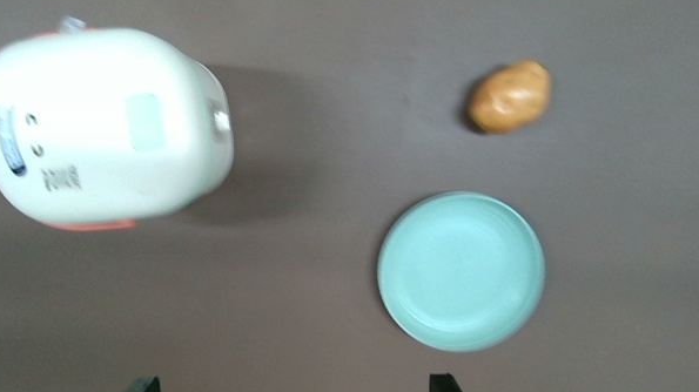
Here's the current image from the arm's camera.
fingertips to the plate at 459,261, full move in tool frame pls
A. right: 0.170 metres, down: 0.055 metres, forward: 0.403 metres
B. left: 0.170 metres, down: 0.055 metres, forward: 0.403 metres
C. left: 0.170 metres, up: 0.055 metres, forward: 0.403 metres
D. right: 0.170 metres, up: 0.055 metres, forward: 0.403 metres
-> A. right: 0.170 metres, down: 0.055 metres, forward: 0.403 metres
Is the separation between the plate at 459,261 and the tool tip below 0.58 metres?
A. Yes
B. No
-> A. Yes
